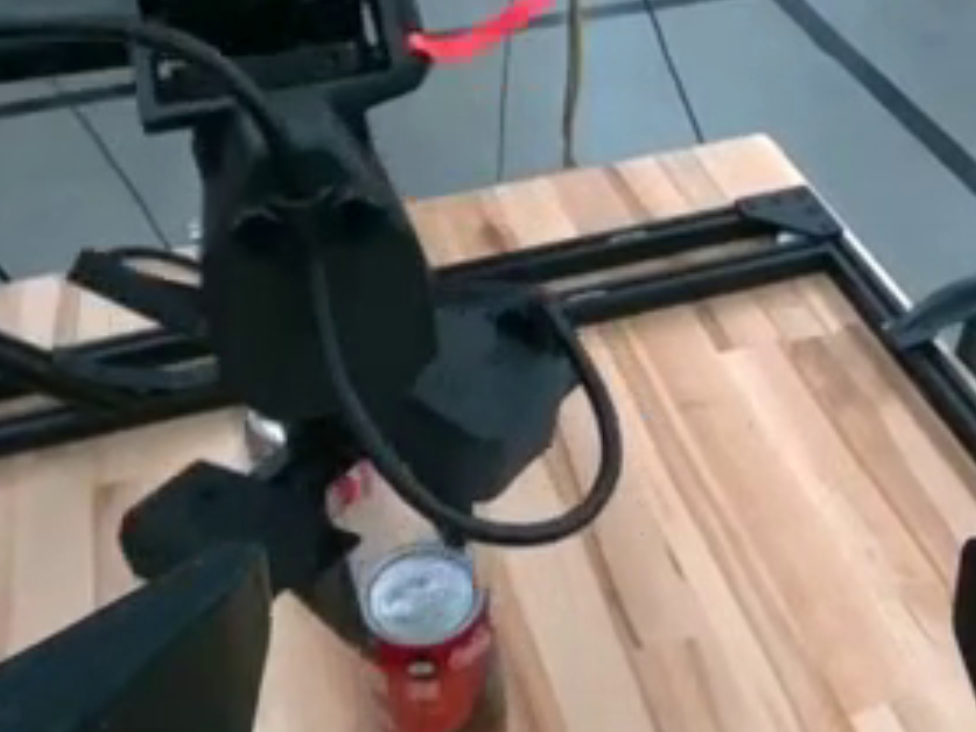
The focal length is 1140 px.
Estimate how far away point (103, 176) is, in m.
2.454
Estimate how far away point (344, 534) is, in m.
0.391
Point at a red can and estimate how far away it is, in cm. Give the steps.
Pixel: (425, 600)
Opposite edges: (379, 675), (496, 651)
Size in the image = √((496 − 379)² + (675 − 651)²) = 119 px
Physical size ≈ 5.3 cm
Distance from the camera = focal length × physical size / size in the image = 1140 × 5.3 / 119 = 50.8 cm
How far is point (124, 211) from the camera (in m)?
2.366
